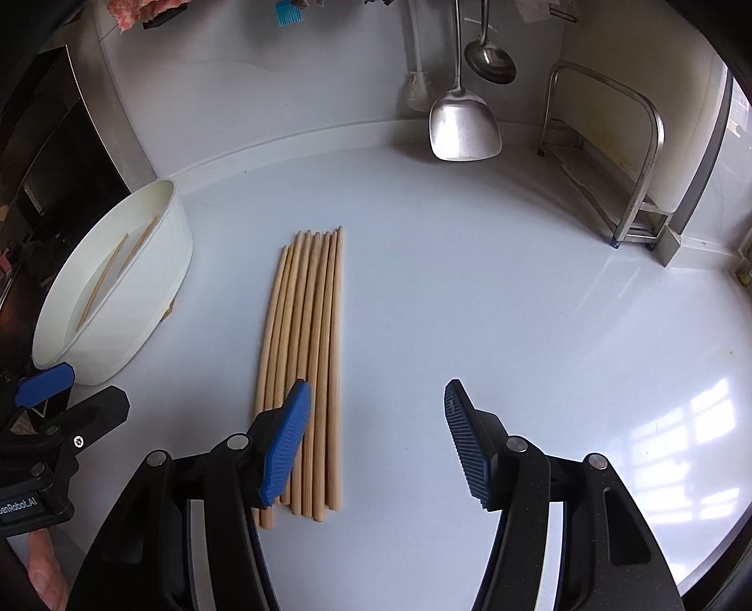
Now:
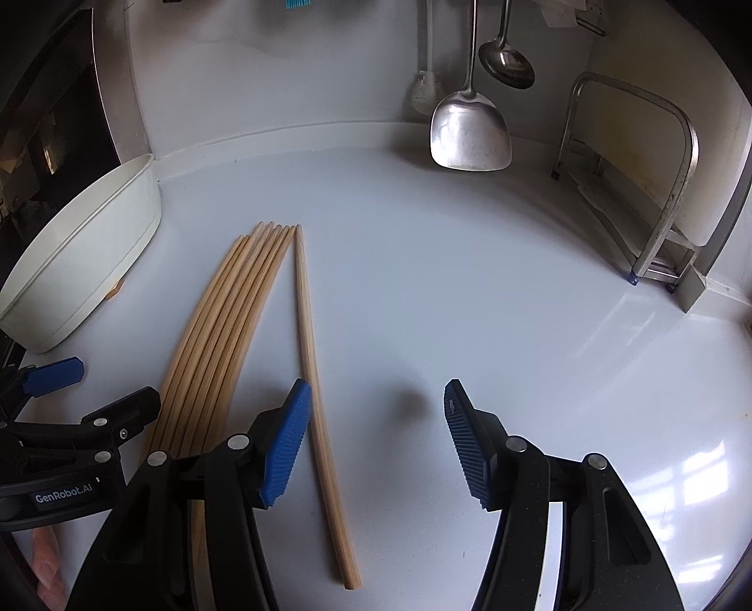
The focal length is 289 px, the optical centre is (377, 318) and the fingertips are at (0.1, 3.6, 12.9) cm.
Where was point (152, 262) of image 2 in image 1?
[198, 281]
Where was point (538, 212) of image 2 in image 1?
[530, 192]
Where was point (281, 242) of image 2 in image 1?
[328, 247]
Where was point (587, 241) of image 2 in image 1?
[573, 214]
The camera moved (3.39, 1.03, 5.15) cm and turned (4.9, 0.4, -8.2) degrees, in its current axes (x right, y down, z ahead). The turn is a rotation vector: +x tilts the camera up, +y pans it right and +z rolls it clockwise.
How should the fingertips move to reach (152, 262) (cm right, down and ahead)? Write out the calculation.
Same point in image 1: (198, 281)
Lens distortion: too large to triangulate
Depth: about 21.2 cm
Right of the camera: about -21.8 cm
Down from the camera: about -5.5 cm
Offset = (right, down, depth) - fingertips = (-21.8, -5.5, 21.2) - (0.1, 3.6, 12.9) = (-21.9, -9.1, 8.3) cm
Would closing now pinch that exact spot? no
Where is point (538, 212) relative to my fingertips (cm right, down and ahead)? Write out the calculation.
Same point in image 1: (530, 192)
Lens distortion: too large to triangulate
Depth: about 24.3 cm
Right of the camera: about 16.1 cm
Down from the camera: about -10.7 cm
Offset = (right, down, depth) - fingertips = (16.1, -10.7, 24.3) - (0.1, 3.6, 12.9) = (16.0, -14.3, 11.4) cm
Would closing now pinch that exact spot? no
